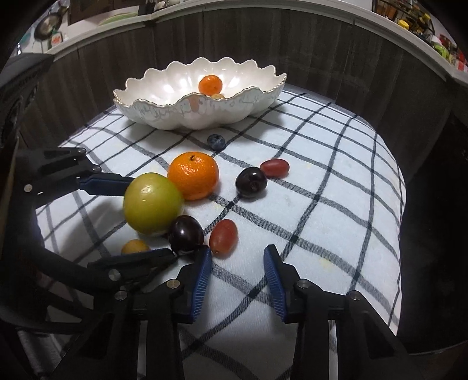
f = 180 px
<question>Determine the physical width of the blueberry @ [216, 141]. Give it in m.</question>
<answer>roughly 0.02 meters</answer>
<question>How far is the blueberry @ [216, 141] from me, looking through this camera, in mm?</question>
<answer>roughly 199 millimeters</answer>
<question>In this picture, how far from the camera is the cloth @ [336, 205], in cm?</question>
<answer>roughly 15 centimeters</answer>
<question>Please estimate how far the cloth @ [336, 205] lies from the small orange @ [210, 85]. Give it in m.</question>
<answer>roughly 0.27 meters</answer>
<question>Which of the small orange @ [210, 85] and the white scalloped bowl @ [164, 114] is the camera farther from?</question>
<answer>the small orange</answer>
